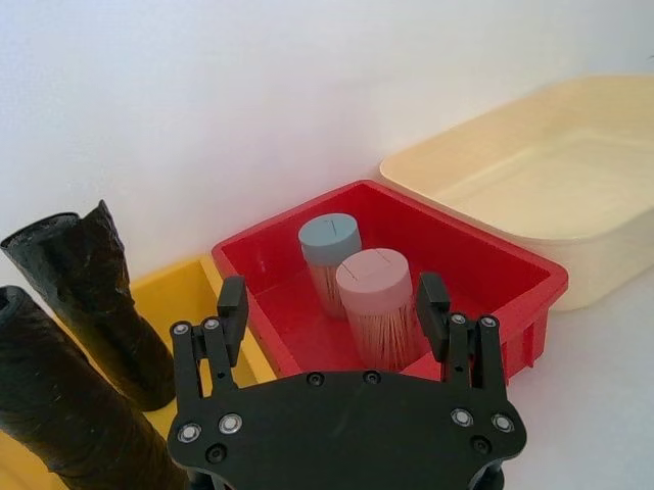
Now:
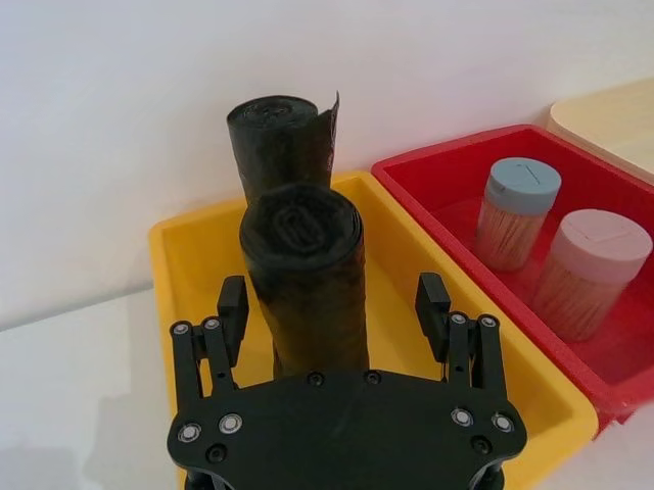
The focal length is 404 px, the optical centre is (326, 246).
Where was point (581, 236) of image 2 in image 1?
[350, 277]
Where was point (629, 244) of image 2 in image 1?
[389, 276]
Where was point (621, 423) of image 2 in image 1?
hidden
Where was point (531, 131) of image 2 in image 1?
[363, 185]
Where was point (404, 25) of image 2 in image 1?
[200, 127]
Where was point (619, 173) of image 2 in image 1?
[420, 209]
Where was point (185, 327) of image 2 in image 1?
on the gripper
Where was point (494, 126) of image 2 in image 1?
[334, 187]
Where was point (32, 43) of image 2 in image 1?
out of view
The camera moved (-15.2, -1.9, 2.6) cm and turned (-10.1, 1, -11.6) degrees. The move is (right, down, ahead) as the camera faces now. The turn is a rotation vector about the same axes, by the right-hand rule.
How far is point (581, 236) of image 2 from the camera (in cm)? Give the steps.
In image 1: (350, 277)
Lens distortion: small
With the camera's turn undone = (350, 277) rotated by (10.1, -1, 11.6) degrees = (343, 210)
Shift in x = 343 - 581 = -238 px
Pixels from centre = 343 - 326 = 17 px
Depth = (focal length * move right - pixels from centre * move ahead) / shift = (404 * (-15.2) - 17 * 2.6) / (-238) = (-6140.8 - 44.2) / (-238) = -6185 / (-238) = 26.0 cm
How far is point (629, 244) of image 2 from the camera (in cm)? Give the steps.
In image 1: (389, 276)
Lens distortion: small
With the camera's turn undone = (389, 276) rotated by (10.1, -1, 11.6) degrees = (382, 216)
Shift in x = 382 - 629 = -247 px
Pixels from centre = 382 - 326 = 56 px
Depth = (focal length * move right - pixels from centre * move ahead) / shift = (404 * (-15.2) - 56 * 2.6) / (-247) = (-6140.8 - 145.6) / (-247) = -6286.4 / (-247) = 25.5 cm
